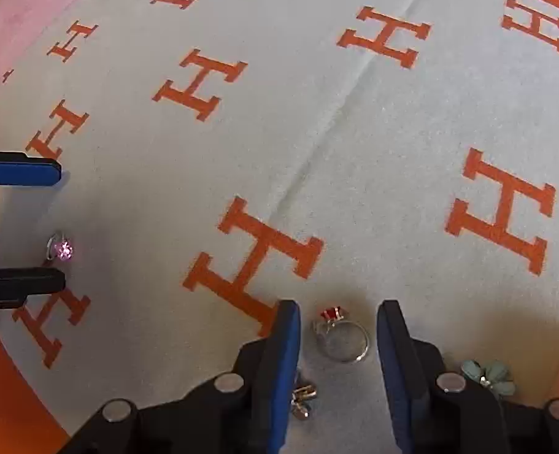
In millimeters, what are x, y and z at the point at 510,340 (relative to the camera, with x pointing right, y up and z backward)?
(85, -44, -117)

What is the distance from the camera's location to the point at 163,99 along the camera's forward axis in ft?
0.661

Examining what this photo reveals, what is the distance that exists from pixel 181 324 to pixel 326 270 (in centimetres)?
6.3

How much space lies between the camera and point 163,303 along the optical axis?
0.153m

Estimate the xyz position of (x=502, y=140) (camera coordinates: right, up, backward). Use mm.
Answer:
(103, 41, -149)

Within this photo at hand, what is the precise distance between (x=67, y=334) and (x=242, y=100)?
148 mm

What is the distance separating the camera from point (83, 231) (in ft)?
0.581

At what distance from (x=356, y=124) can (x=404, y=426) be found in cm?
13.4

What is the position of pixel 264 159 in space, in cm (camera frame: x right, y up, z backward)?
(-0.7, 3.1, -17.0)

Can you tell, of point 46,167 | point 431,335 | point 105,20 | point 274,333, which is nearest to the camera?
point 274,333

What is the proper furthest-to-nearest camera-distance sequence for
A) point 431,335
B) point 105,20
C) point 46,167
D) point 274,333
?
1. point 105,20
2. point 46,167
3. point 431,335
4. point 274,333

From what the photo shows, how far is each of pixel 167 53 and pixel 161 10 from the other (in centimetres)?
6.2

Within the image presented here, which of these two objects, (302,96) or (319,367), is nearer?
(319,367)

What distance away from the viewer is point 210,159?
0.579 feet

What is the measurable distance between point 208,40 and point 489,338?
8.87 inches

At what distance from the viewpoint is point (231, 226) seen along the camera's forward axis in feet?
0.525

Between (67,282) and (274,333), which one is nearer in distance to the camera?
(274,333)

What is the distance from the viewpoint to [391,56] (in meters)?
0.181

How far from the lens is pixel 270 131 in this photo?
0.176m

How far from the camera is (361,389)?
12.4 centimetres

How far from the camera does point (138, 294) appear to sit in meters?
0.157

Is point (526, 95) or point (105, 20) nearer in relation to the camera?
point (526, 95)
